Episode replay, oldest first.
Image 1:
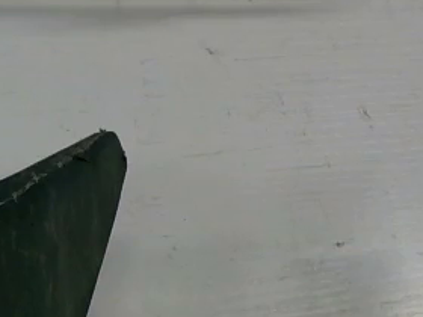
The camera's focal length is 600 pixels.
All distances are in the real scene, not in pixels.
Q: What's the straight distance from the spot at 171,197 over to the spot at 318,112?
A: 62 mm
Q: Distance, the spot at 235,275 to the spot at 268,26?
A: 102 mm
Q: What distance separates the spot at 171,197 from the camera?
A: 211 mm
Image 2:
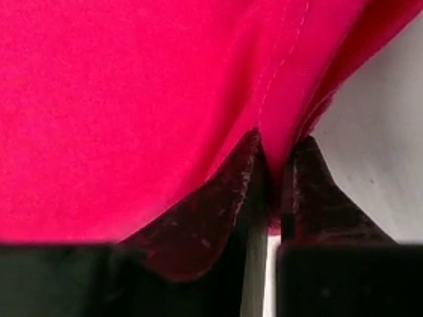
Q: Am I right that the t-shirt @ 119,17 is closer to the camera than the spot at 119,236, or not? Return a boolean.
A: True
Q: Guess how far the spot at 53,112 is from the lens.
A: 202 mm
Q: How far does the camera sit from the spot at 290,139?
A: 137 mm
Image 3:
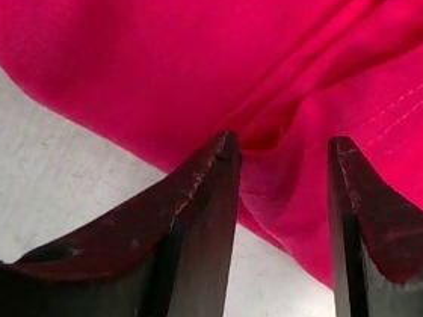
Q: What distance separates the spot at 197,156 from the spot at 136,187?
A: 49 mm
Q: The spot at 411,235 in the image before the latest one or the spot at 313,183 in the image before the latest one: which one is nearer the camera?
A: The spot at 313,183 in the image before the latest one
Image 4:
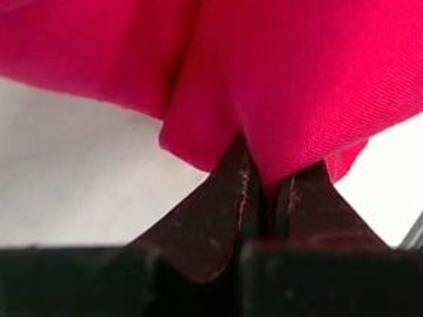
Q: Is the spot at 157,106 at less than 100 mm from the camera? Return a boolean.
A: False
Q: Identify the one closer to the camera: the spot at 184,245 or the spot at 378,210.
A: The spot at 184,245
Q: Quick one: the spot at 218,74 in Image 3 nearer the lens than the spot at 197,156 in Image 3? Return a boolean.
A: False
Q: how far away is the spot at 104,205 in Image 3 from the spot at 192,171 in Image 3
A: 63 mm
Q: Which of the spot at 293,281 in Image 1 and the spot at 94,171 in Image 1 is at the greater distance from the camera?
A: The spot at 293,281 in Image 1
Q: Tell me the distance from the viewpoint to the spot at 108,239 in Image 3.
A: 88 mm
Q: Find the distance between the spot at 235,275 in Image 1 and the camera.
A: 199 mm
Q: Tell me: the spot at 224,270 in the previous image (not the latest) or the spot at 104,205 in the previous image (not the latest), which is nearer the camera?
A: The spot at 224,270 in the previous image (not the latest)
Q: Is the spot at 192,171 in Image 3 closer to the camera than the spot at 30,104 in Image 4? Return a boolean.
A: True
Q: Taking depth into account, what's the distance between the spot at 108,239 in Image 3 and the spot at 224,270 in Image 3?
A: 47 mm
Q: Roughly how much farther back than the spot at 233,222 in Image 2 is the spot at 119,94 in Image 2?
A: 99 mm
